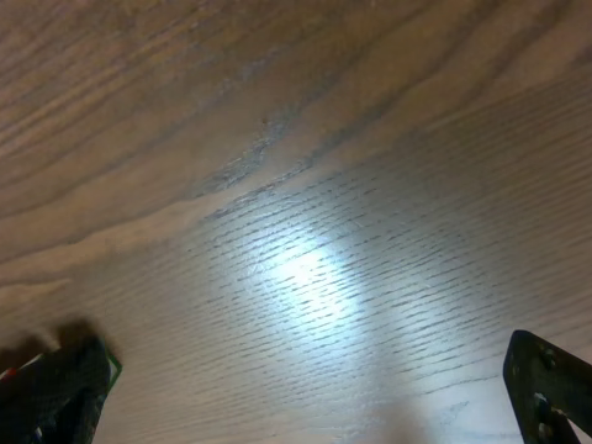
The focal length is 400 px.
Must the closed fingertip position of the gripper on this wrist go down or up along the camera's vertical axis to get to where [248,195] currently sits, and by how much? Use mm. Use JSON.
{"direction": "up", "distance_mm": 48}

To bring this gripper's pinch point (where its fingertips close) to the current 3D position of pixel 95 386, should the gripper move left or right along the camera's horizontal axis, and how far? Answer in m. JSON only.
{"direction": "left", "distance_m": 0.047}

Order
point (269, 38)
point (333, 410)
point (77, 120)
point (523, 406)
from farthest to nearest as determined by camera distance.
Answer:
point (333, 410), point (77, 120), point (269, 38), point (523, 406)

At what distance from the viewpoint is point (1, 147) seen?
20.6 centimetres

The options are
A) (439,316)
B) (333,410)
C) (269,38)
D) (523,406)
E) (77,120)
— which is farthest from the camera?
(333,410)

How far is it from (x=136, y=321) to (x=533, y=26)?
259 millimetres

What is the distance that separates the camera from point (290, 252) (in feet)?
0.72

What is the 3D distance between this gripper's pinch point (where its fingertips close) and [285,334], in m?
0.15

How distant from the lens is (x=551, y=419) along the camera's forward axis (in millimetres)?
76

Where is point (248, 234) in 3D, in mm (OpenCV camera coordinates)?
(-26, 7, 217)

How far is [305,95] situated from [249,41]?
0.03m

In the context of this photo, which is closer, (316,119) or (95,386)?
(95,386)

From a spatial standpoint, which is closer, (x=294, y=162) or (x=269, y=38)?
(x=269, y=38)

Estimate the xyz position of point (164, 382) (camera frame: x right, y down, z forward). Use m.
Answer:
(-0.089, 0.109, 0.271)

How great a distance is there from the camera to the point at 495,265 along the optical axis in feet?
0.70

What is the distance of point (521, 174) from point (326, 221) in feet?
0.32

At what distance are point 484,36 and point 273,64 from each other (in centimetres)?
9.1

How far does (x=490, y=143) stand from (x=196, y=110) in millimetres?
140

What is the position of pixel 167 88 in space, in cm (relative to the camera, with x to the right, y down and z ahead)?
(-6.0, -6.3, 18.7)

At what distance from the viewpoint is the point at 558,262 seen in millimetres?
210

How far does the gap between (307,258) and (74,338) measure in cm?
16.5

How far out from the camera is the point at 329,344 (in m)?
0.25

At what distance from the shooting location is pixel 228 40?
17.6 cm

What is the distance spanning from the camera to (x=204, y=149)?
198 millimetres

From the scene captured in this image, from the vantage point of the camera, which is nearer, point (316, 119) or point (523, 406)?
point (523, 406)

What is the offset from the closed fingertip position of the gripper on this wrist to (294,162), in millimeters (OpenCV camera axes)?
(-1, -64, 103)

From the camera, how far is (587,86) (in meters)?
0.17
